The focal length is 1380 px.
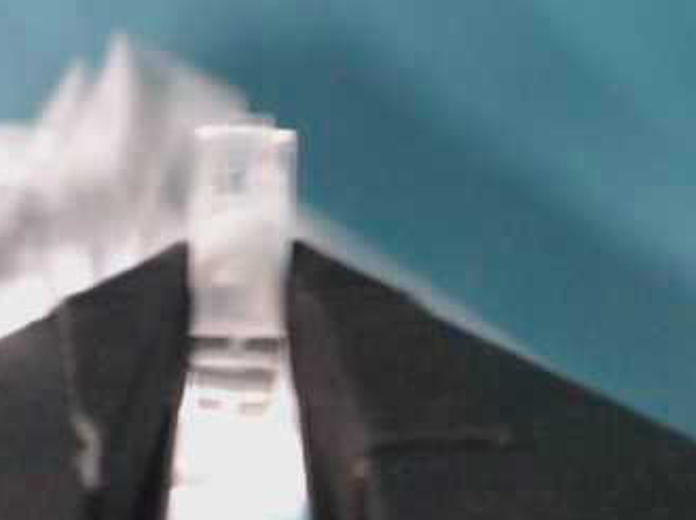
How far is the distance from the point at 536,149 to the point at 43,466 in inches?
5.36

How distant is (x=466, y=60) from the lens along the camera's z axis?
20.8 cm

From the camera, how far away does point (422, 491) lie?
8.3 cm

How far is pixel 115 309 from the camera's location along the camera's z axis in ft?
0.386

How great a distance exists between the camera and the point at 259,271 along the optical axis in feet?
0.496

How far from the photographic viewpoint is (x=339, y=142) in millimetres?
209

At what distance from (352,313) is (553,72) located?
0.098 metres

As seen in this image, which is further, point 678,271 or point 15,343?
point 678,271

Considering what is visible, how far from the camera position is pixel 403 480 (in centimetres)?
8.4

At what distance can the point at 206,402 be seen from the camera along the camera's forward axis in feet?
0.526

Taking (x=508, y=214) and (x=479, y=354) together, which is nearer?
(x=479, y=354)

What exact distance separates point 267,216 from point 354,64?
0.064 metres

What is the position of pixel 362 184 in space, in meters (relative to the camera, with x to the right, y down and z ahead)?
(0.002, -0.011, 0.209)

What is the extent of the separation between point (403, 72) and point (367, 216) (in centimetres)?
2.3

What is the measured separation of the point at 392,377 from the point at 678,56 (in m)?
0.119

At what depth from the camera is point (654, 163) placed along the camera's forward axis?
20.6cm

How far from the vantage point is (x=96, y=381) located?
0.099 meters

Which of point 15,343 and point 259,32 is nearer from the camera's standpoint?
point 15,343

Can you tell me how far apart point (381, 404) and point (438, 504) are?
0.015 m

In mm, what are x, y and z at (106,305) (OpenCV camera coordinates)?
(-21, 4, 119)

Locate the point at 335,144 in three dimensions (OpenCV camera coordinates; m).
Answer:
(-0.002, -0.018, 0.209)
